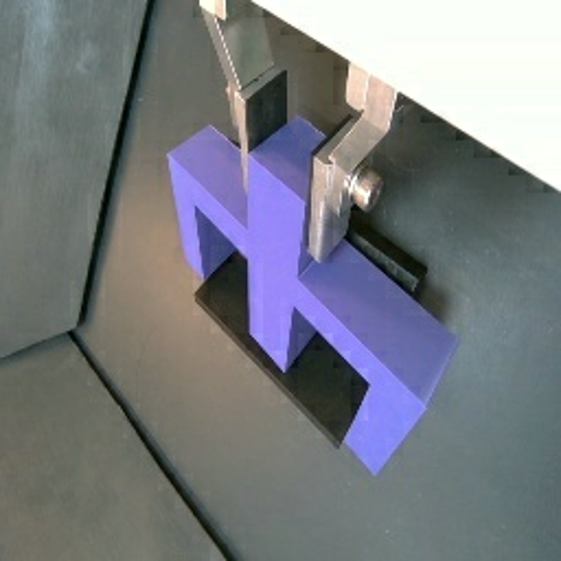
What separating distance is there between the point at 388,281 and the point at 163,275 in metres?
0.21

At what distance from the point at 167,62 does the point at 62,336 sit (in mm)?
248

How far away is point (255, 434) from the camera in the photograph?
0.870 ft

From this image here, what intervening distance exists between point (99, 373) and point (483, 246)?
0.35 meters

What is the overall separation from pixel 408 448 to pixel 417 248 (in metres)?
0.09

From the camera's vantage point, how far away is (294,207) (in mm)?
132

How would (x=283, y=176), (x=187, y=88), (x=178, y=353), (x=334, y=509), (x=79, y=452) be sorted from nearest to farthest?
(x=283, y=176) → (x=334, y=509) → (x=187, y=88) → (x=178, y=353) → (x=79, y=452)

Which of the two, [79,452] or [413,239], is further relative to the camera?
[79,452]

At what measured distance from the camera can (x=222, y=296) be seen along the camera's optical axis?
23.2 cm

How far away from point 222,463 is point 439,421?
172mm

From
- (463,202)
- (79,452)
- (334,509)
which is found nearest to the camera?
(463,202)

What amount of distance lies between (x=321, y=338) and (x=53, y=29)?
0.27 metres

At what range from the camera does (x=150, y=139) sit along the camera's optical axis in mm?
294

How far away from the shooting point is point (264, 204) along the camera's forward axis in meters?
0.14

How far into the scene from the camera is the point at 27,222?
0.31 metres

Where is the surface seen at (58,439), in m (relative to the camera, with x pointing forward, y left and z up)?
(0.324, 0.207, -0.115)

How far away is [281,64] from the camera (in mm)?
230

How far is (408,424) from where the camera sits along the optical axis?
13.5 cm

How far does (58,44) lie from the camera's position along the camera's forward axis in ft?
0.89

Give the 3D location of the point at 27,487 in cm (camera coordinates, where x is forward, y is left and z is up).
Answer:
(30.8, 22.4, -14.2)

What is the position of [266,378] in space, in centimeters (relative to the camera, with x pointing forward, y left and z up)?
(25.6, 0.6, -5.5)

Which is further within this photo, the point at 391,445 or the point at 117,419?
the point at 117,419

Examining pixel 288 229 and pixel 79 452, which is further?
pixel 79 452
